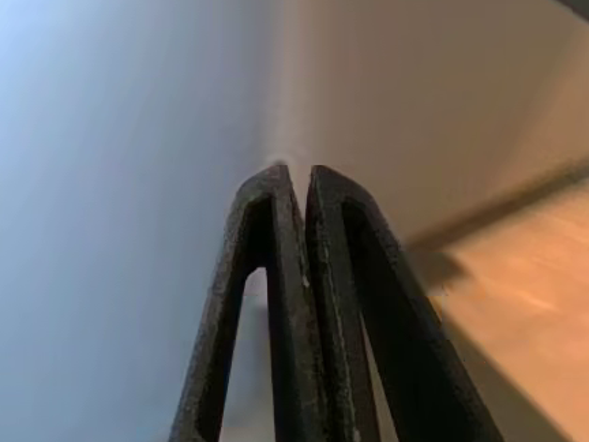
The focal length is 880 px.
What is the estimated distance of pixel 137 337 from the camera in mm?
916

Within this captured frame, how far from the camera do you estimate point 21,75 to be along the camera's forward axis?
631 mm

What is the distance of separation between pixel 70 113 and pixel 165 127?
95 mm

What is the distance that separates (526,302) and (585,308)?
0.085 meters

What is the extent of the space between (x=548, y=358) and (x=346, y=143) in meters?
0.479

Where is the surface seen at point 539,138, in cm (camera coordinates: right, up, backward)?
(34.2, 11.7, -128.4)

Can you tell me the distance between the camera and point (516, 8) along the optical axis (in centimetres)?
103.5

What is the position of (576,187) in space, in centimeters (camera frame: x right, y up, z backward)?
(46.2, 5.6, -150.8)

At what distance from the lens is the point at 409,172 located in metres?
1.136

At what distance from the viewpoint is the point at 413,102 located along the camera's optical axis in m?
1.039

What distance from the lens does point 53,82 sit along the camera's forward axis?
651mm

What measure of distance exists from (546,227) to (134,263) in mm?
824

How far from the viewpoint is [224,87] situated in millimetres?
759

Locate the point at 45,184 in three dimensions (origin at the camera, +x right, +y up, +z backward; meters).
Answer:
(-0.205, 0.030, -0.707)

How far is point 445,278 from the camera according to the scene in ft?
4.457

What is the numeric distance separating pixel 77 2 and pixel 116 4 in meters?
0.032

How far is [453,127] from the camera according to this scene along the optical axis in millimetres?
1126
